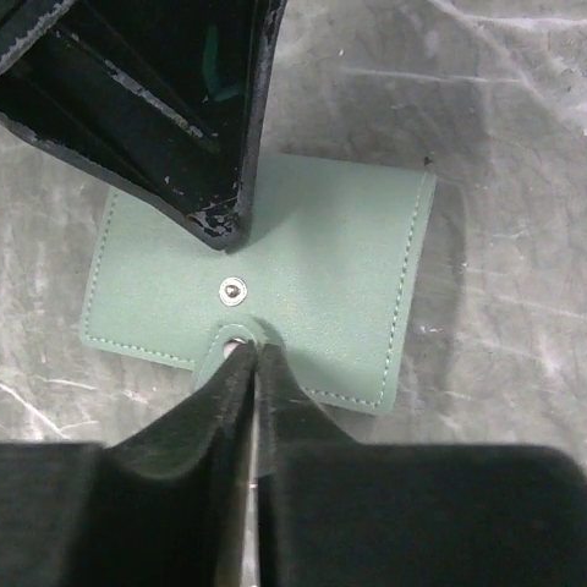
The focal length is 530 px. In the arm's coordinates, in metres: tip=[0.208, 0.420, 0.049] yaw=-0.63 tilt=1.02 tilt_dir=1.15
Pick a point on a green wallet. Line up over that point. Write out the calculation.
Green wallet: pixel (308, 292)
Where the gripper would land: (294, 357)
Error right in the picture: about 0.012 m
Error up in the picture: about 0.019 m
Picture right, in the arm's axes = (cos(yaw), sin(yaw)) = (cos(-0.63), sin(-0.63)) = (0.808, -0.589)
Picture up, in the arm's axes = (-sin(yaw), cos(yaw)) = (0.589, 0.808)
Move = error right * picture right + error up * picture up = 0.012 * (0.808, -0.589) + 0.019 * (0.589, 0.808) = (0.021, 0.008) m
New position = tip + move = (0.208, 0.420) + (0.021, 0.008) = (0.229, 0.428) m
Length of the move = sqrt(0.021^2 + 0.008^2) = 0.022 m
Lined up before the move (within 0.02 m)? 0.022 >= 0.02, so no
